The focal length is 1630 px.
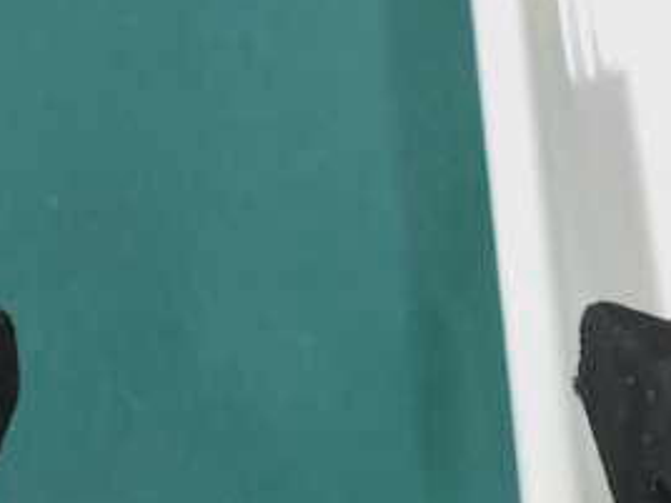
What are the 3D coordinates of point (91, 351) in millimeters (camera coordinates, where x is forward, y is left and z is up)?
(318, 48, -20)

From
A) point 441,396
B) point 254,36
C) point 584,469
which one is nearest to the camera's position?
point 584,469

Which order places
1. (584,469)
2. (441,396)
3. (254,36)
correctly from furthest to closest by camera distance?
1. (254,36)
2. (441,396)
3. (584,469)

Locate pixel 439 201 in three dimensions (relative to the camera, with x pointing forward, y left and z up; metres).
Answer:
(0.338, -0.022, 0.010)

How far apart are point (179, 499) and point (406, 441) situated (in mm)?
45

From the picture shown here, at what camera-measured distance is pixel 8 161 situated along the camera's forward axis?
1.097 ft

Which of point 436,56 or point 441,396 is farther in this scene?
point 436,56

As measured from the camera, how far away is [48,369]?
315 millimetres

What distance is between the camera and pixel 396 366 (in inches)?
12.65

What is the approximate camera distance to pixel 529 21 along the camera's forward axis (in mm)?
314

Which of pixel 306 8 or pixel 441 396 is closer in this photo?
pixel 441 396

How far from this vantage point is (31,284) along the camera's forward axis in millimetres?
323

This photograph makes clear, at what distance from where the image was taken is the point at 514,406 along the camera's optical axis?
283 millimetres

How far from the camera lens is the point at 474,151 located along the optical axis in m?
0.344

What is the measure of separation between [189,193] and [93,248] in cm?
2.3

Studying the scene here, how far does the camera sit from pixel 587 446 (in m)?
0.297

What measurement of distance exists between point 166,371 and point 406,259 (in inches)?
2.14

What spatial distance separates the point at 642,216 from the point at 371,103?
62 millimetres

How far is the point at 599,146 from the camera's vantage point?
34.8cm

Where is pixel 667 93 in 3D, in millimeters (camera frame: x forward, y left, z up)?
(356, -72, 34)

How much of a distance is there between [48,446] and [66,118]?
2.84 inches

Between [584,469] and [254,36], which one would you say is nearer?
[584,469]

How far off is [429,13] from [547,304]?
0.096 meters
